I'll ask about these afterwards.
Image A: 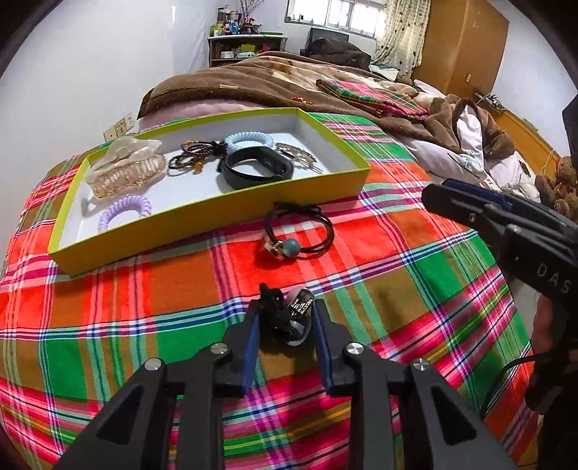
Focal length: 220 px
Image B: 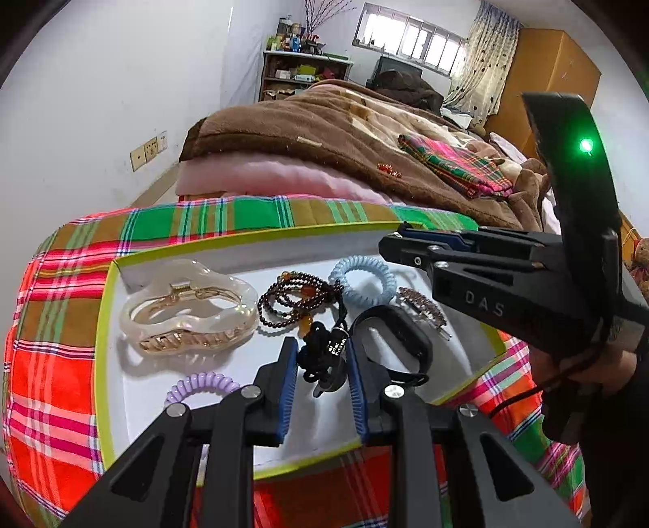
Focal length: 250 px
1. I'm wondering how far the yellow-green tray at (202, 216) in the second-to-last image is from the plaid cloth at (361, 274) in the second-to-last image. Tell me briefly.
Roughly 4.6 in.
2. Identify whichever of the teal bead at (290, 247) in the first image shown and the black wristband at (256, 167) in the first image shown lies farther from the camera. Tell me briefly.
That's the black wristband.
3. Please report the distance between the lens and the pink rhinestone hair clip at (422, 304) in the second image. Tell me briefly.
Around 7.9 in.
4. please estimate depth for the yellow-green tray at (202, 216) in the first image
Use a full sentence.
The camera is 5.5 in from the yellow-green tray at (202, 216) in the first image.
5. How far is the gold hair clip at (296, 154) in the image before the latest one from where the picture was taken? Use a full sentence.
The camera is 8.9 in from the gold hair clip at (296, 154) in the image before the latest one.
